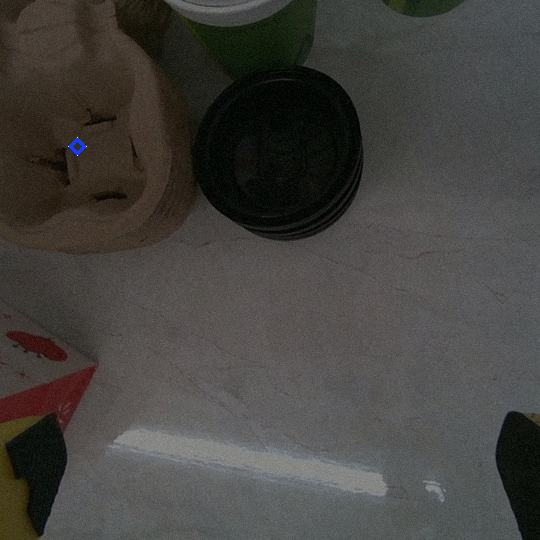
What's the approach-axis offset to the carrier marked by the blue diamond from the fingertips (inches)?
7.6 in
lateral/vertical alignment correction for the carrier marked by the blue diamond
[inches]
left: 4.6 in / up: 1.0 in
